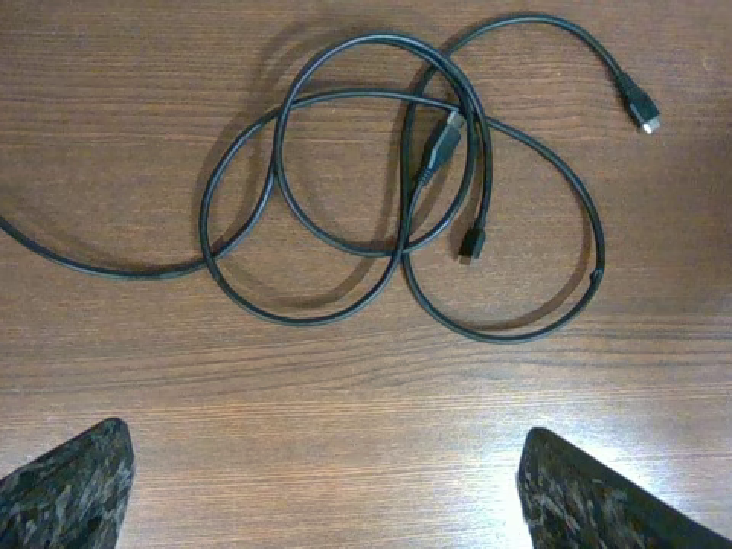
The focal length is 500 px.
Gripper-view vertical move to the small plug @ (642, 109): Up
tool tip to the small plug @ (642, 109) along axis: 298 millimeters
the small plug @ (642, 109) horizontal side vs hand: Right
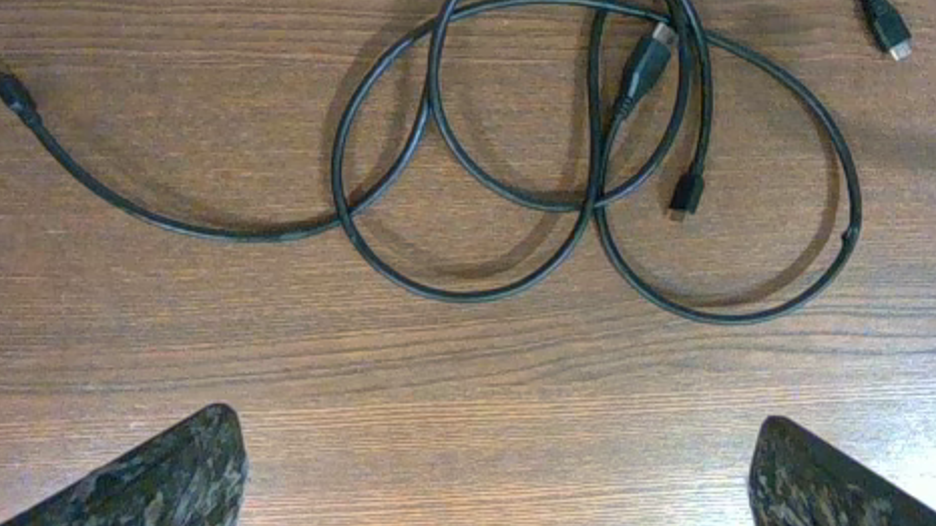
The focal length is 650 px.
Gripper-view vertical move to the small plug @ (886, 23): Up
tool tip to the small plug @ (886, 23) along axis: 294 millimeters
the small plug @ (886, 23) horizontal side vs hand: Right
